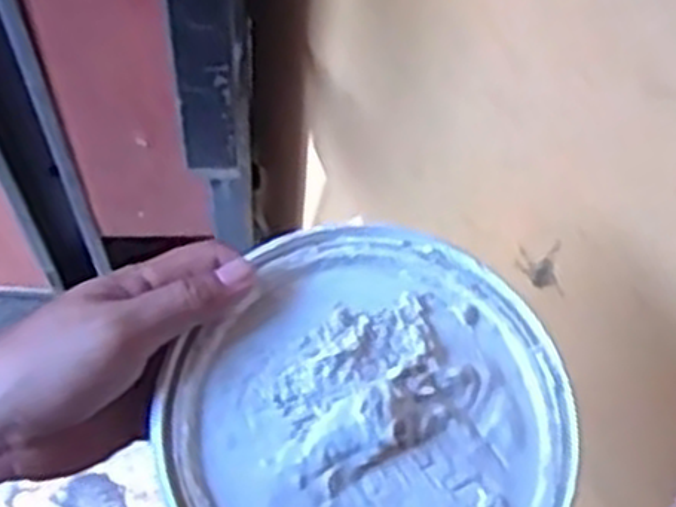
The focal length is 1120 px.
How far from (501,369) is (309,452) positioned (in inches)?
3.82

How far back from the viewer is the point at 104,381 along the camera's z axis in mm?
449

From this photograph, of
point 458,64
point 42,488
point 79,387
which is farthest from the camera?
point 42,488

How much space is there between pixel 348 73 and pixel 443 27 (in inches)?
5.42

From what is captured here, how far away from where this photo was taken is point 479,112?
2.073 ft

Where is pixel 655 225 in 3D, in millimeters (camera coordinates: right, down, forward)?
(156, -14, 555)

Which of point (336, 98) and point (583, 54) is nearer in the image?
point (583, 54)

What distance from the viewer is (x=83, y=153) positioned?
0.859m

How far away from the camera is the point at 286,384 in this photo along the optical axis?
18.81 inches

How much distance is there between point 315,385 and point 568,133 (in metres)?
0.193

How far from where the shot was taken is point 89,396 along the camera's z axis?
449 mm

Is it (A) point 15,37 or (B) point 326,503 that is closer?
(B) point 326,503

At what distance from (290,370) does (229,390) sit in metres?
0.027

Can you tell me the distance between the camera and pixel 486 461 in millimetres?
486

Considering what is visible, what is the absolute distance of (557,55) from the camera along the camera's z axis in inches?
21.04

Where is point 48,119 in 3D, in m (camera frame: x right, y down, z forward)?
(-0.215, -0.099, 0.837)

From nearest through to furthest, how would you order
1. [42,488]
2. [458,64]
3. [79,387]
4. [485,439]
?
[79,387] < [485,439] < [458,64] < [42,488]

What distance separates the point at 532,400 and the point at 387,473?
74 millimetres

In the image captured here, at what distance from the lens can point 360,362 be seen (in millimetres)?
483

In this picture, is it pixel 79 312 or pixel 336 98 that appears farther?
pixel 336 98

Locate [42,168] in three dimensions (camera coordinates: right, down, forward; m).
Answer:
(-0.246, -0.070, 0.936)

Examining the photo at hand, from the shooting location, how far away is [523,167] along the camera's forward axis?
0.624 m

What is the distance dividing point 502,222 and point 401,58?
0.383 ft
